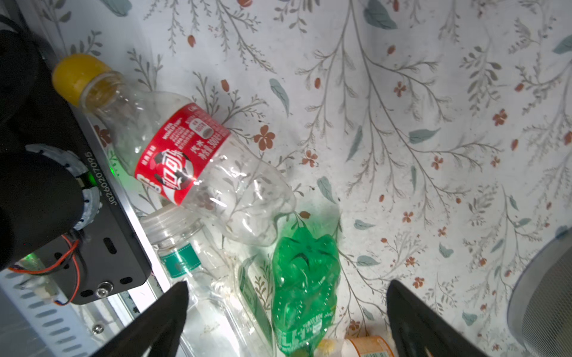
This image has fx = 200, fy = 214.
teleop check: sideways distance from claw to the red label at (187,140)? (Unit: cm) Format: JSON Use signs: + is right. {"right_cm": -5.7}
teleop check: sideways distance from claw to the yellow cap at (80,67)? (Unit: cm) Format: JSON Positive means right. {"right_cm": -11.7}
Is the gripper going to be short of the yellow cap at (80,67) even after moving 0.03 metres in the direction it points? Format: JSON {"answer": true}
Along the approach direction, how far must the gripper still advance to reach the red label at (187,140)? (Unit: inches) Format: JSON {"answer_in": 2.0}
